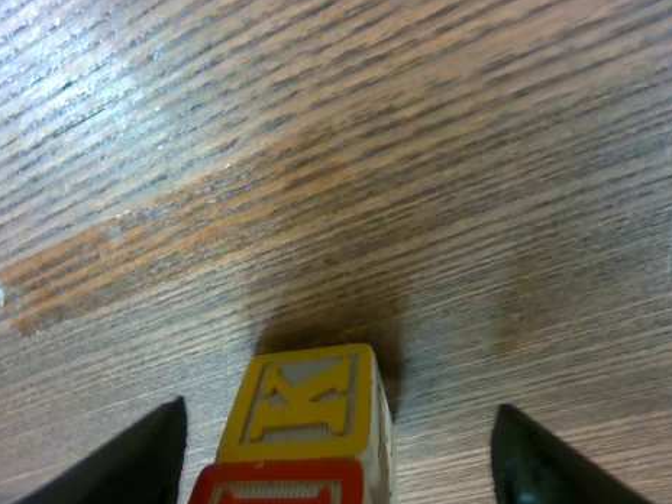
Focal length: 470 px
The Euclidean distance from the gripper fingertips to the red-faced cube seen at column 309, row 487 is 2 centimeters.
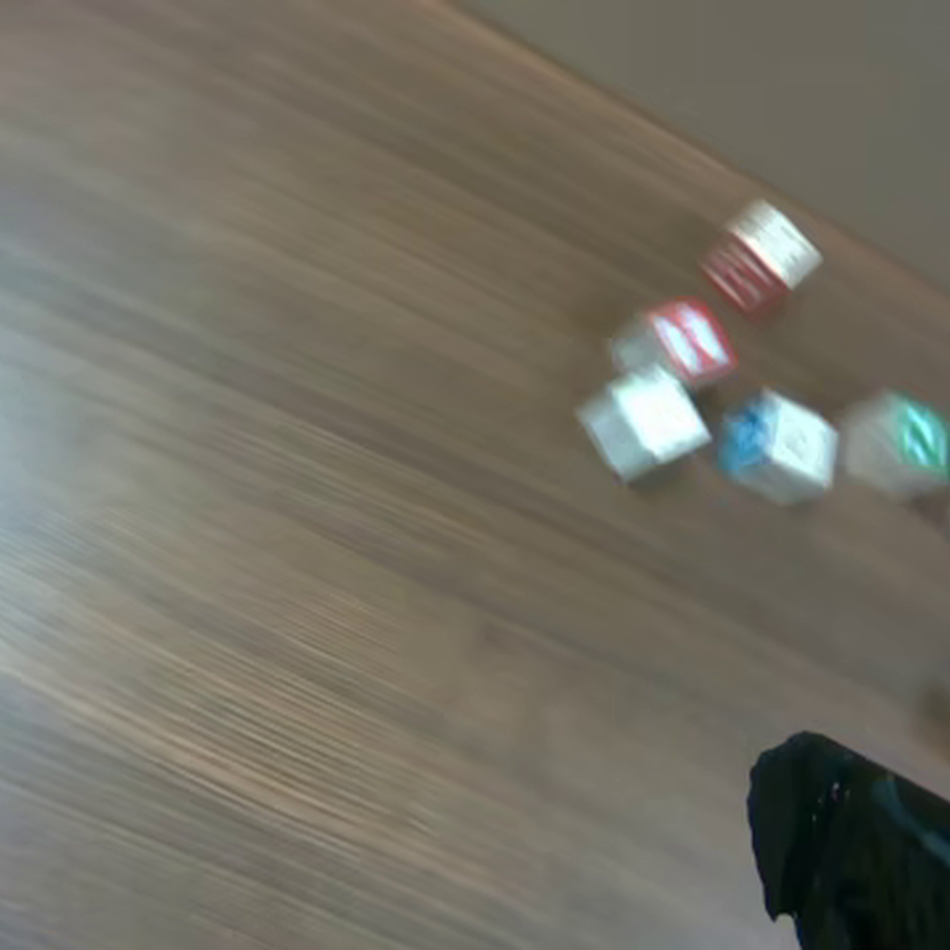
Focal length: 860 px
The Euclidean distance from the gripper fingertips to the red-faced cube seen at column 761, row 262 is 37 centimeters.
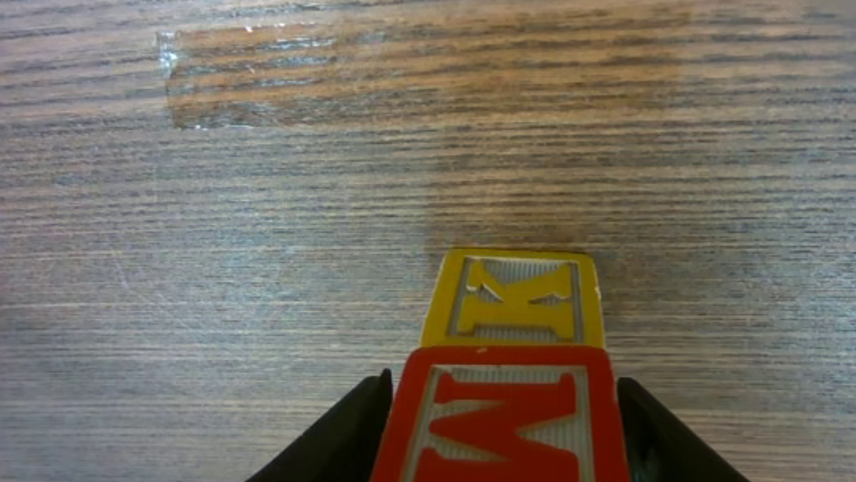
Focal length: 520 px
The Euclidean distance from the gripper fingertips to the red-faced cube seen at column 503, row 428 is 3 centimeters.
